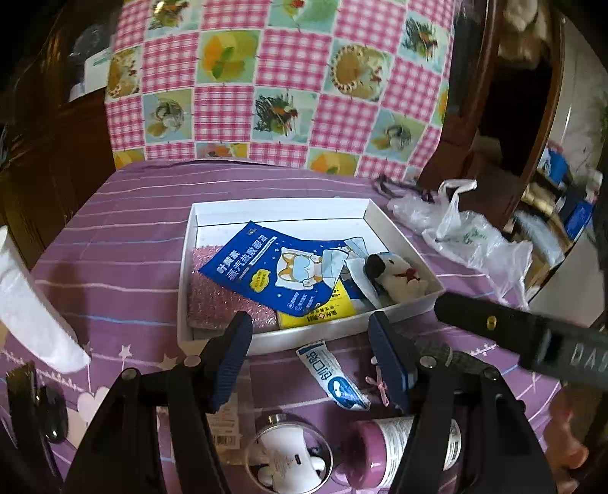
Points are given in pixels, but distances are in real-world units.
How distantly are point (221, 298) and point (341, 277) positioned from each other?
0.439ft

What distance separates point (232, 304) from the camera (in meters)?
0.20

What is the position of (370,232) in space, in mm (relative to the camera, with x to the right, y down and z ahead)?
(95, -35, 355)

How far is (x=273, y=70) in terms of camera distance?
32.7 centimetres

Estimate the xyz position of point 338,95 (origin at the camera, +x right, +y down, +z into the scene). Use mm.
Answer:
(56, -309, 375)

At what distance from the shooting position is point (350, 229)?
0.35 meters

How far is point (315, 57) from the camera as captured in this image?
0.31 meters

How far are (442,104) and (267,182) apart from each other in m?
0.43

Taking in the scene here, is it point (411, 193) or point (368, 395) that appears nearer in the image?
point (368, 395)

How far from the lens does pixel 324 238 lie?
325 millimetres

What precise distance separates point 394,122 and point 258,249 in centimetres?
40.6

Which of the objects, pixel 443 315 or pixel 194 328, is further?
pixel 194 328

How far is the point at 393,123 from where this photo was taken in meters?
0.42

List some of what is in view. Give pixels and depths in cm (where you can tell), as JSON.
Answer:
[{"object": "white box", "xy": [399, 238], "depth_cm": 30.1}, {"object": "blue eye-mask packet", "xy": [266, 266], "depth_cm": 23.0}, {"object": "yellow packet", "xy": [315, 314], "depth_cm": 20.3}, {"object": "round white gadget", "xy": [289, 460]}, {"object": "crumpled clear plastic bag", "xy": [474, 236]}, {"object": "pink bubble-wrap pouch", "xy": [217, 300], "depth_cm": 19.7}]

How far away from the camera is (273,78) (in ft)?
1.11

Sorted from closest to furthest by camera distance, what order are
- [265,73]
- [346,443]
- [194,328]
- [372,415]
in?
[346,443]
[372,415]
[194,328]
[265,73]

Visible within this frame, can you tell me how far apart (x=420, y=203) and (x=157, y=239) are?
1.353ft

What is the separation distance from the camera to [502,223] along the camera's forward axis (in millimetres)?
696
